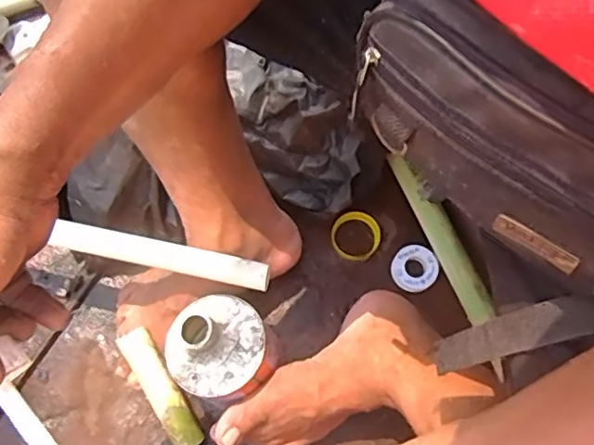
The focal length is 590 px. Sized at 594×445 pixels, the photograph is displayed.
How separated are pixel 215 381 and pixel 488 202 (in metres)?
0.342

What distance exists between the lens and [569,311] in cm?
33.2

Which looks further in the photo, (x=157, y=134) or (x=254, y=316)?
(x=254, y=316)

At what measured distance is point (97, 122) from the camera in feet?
1.100

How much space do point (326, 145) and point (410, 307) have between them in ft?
0.659

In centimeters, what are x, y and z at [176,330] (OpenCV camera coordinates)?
(-11.8, 10.6, 57.7)

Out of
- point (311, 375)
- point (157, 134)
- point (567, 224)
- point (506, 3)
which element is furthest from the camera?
point (311, 375)

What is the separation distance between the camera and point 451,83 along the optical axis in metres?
0.280

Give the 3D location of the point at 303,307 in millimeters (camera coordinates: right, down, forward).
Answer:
(8, 97, 676)

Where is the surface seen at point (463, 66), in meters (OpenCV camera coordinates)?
(0.077, -0.072, 0.273)

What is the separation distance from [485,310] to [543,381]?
0.357 m

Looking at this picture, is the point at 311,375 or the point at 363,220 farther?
the point at 363,220

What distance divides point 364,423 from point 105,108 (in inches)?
17.88

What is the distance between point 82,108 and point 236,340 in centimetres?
31.5

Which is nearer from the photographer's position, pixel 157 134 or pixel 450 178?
pixel 450 178

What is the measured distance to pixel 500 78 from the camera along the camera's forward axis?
26.7 cm

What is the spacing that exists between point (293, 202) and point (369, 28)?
378 mm

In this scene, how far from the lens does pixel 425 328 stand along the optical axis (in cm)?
58.9

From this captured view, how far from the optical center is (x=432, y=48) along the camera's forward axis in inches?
11.00

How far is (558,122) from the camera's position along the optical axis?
255 mm

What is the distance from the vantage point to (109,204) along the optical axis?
0.605m

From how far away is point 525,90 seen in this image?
10.32 inches

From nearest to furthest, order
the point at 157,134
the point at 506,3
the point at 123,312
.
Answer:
the point at 506,3 < the point at 157,134 < the point at 123,312
